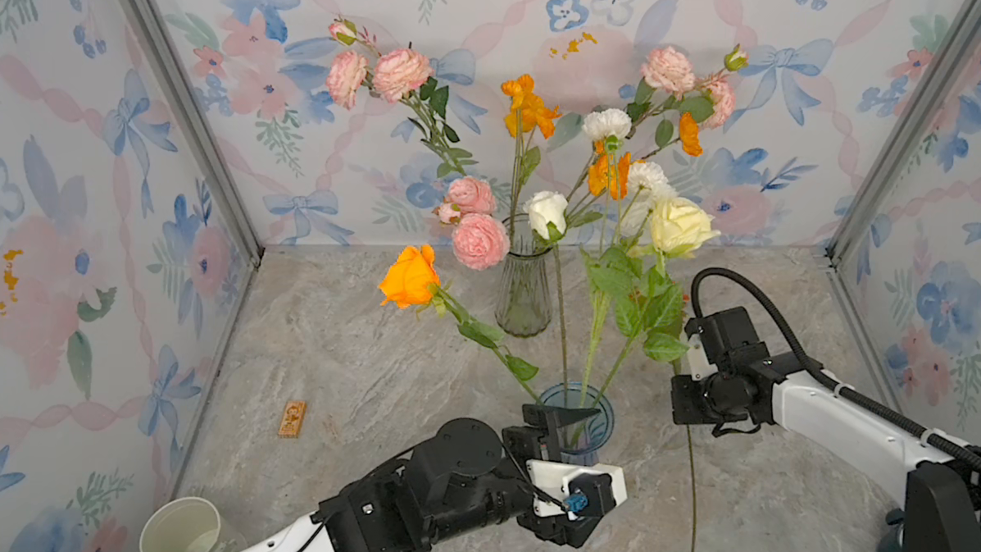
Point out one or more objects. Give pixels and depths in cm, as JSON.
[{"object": "white flower stem", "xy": [635, 187], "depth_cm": 76.9}, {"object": "clear grey glass vase", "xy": [523, 297], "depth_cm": 102.7}, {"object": "yellow poppy flower stem", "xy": [526, 114], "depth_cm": 86.3}, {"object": "pink carnation stem", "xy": [480, 239], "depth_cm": 77.6}, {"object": "cream white cup", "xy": [181, 526], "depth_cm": 79.2}, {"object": "small wooden block", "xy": [293, 412], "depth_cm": 98.8}]
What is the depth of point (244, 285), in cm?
123.8
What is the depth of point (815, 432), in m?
0.604
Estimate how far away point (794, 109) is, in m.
1.037
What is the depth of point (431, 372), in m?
1.053
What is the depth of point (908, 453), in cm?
49.8
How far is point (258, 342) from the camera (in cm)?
109.4
